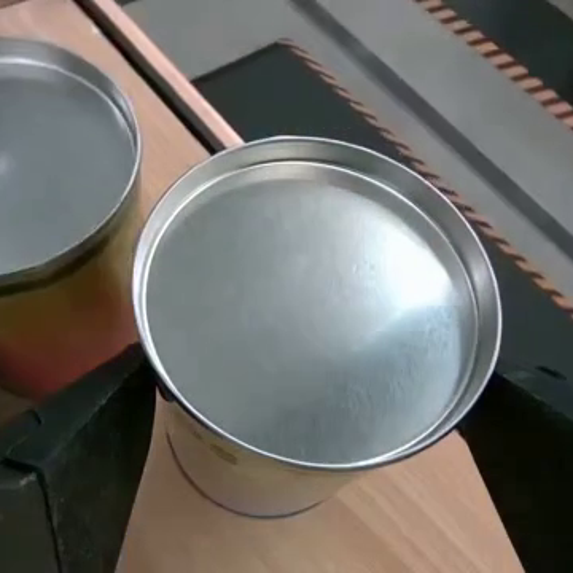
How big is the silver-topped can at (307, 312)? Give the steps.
Actual size ≈ 6.1 cm
Opposite edges: (228, 152), (384, 465)
Size in the image = sqrt((384 - 228)^2 + (465 - 152)^2) = 350 px
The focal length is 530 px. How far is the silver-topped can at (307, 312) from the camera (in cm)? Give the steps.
Depth = focal length * actual size / size in the image = 530 * 6.1 / 350 = 9.2 cm
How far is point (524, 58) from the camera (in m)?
1.746
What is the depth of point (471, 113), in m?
1.587
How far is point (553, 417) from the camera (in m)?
0.077
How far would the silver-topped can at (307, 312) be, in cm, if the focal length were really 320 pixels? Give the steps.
Depth = focal length * actual size / size in the image = 320 * 6.1 / 350 = 5.6 cm
